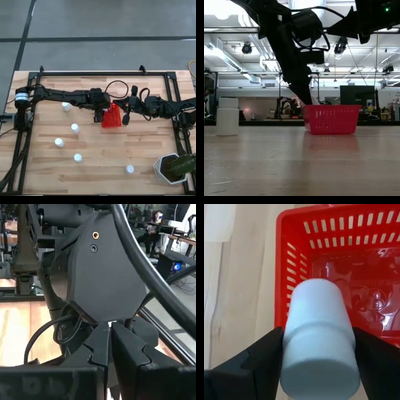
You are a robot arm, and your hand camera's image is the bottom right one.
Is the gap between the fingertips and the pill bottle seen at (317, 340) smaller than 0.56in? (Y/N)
N
